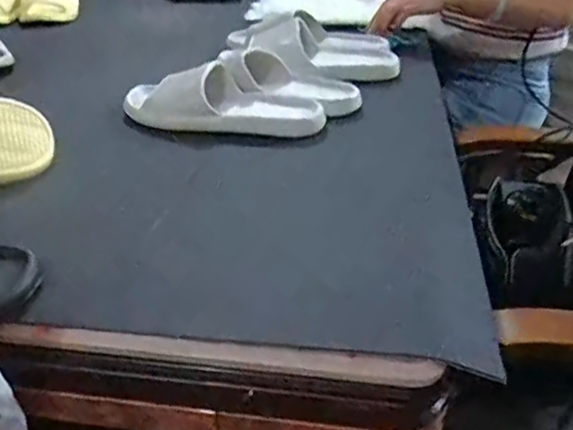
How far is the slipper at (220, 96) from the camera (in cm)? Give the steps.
Edge pixels: (123, 98), (324, 111)
Actual span parallel to the image plane ≈ 25.0 cm
Span in pixels = √((324 − 123)² + (111 − 98)²) = 201 px
Focal length ≈ 660 px
Depth = focal length × actual span / span in pixels = 660 × 25.0 / 201 = 82.1 cm
